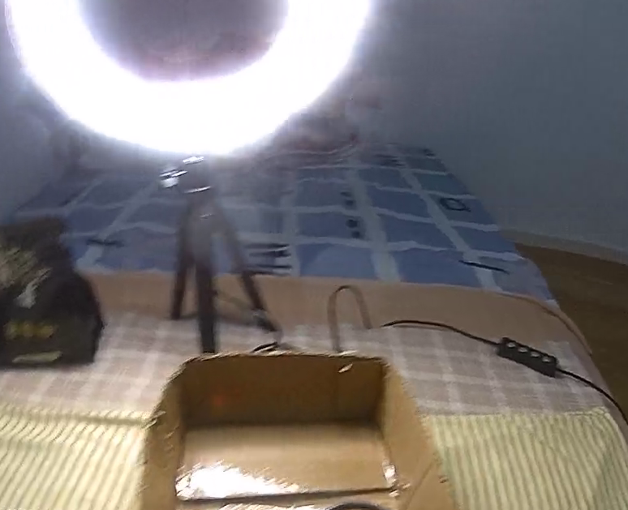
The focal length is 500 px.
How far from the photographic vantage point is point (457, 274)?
710 millimetres

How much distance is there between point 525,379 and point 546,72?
4.817ft

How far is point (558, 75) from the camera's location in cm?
155.1

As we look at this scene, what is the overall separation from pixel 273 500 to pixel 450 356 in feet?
0.855

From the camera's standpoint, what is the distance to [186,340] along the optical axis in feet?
1.601

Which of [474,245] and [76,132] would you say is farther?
[76,132]

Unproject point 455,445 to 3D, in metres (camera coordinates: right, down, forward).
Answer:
(0.120, 0.147, 0.375)

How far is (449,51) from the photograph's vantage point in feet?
5.055

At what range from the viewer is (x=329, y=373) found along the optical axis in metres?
0.374

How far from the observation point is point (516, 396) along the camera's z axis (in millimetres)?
441

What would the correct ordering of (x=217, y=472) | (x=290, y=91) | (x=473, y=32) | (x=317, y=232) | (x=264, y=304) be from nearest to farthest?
1. (x=217, y=472)
2. (x=290, y=91)
3. (x=264, y=304)
4. (x=317, y=232)
5. (x=473, y=32)

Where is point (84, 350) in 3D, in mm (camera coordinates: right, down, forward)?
(-219, 87, 436)

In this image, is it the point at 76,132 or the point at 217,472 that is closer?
the point at 217,472

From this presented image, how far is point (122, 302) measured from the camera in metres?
0.551

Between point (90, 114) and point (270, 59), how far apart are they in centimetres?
14.7

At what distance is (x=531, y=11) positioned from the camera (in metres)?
1.461

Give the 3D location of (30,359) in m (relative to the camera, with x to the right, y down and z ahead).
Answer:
(-0.275, 0.094, 0.423)

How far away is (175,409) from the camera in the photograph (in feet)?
1.108

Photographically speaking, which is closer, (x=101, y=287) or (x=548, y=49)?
(x=101, y=287)

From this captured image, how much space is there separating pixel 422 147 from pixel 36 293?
147.5cm

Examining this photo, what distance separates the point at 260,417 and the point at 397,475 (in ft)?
0.385

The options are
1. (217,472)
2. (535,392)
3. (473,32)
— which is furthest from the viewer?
(473,32)

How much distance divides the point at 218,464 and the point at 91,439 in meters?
0.109
